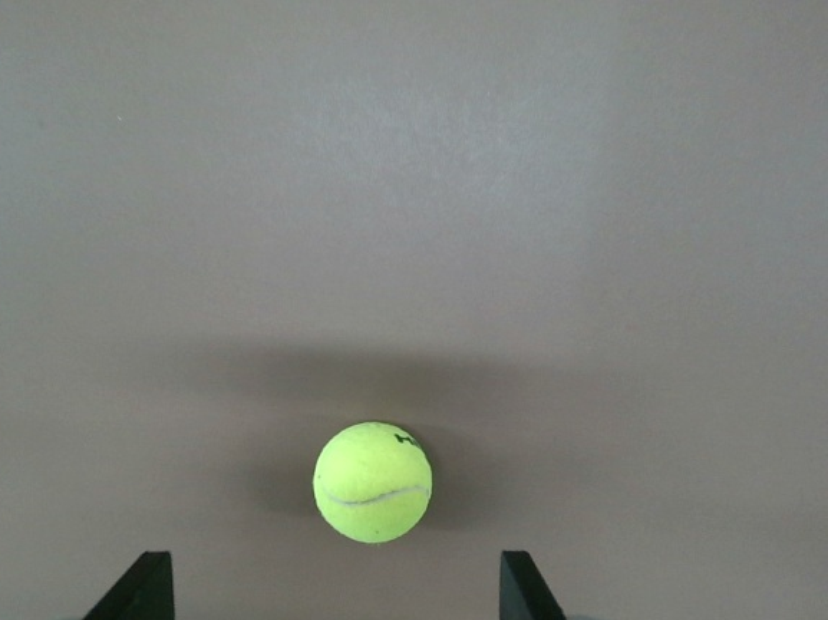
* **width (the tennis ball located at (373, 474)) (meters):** 0.07
